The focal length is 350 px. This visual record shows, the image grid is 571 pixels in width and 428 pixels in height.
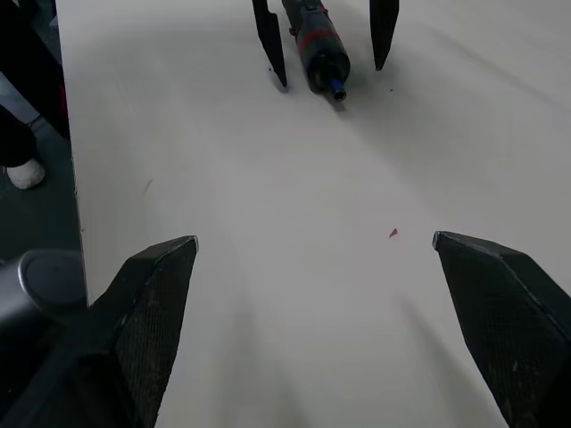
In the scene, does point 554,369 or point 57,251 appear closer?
point 554,369

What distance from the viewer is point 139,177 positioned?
0.749ft

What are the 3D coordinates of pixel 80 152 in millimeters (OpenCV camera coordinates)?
(-141, -43, 245)

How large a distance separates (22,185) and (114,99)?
1.148 metres

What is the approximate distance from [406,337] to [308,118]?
172 millimetres

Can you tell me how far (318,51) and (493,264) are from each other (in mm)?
229

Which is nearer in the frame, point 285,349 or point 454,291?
point 454,291

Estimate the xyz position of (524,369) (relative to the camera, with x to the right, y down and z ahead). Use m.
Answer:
(0.045, 0.029, 0.065)

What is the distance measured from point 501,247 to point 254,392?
11.0 centimetres

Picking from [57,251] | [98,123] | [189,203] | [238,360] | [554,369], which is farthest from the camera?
[57,251]

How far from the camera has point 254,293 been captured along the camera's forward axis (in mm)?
171

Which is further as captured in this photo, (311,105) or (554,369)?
(311,105)

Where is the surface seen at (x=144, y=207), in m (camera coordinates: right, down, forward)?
(-0.083, -0.004, 0.214)

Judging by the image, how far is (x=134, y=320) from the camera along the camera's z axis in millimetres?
61

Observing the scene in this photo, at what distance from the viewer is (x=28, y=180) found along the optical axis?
116.2cm

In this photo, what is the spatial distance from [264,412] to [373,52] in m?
0.259

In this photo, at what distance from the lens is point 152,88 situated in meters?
0.285

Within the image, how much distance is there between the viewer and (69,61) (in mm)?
312

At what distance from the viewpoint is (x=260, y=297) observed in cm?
17.0

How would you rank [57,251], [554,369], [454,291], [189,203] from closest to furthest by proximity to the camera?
[554,369]
[454,291]
[189,203]
[57,251]

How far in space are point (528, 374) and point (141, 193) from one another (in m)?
0.210

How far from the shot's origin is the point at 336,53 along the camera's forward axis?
0.844 ft

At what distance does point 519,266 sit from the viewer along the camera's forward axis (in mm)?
70
